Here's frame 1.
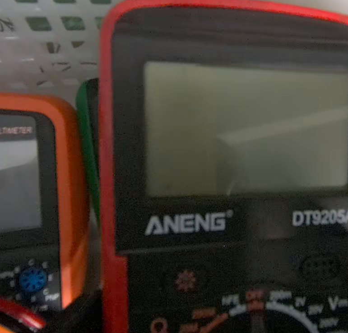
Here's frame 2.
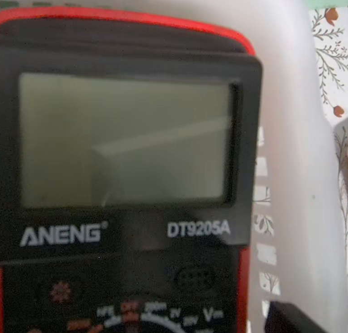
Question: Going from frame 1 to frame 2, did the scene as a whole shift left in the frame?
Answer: yes

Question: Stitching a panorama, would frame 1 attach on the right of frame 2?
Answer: no

